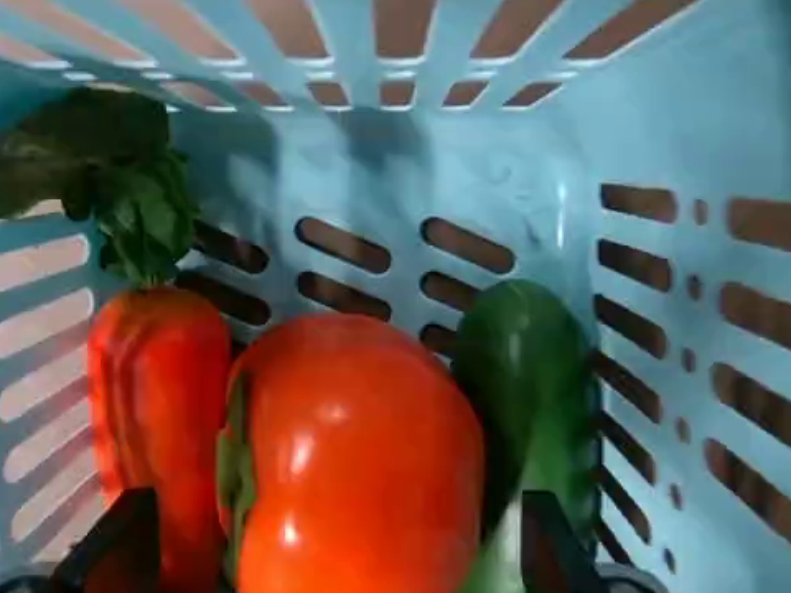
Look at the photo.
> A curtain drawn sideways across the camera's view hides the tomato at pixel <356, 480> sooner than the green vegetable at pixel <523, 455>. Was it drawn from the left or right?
left
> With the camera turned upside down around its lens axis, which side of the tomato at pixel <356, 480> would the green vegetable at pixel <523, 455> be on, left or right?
left
